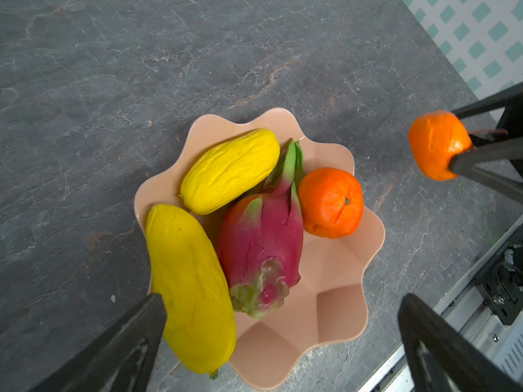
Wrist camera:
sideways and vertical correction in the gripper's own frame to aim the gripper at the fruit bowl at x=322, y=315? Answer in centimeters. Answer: 4.4 to the right / 13.9 down
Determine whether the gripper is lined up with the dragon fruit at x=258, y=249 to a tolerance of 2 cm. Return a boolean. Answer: False
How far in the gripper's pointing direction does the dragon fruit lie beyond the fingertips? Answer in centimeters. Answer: 8.8
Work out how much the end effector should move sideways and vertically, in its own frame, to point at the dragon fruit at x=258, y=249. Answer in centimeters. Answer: 1.6 to the left / 5.2 down
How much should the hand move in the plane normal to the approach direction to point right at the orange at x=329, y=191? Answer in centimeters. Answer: 5.1 to the right / 3.1 down
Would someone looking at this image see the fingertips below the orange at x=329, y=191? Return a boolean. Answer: True
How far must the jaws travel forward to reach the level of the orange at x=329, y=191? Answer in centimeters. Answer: 14.1
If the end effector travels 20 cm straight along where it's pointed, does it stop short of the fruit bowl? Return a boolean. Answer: False
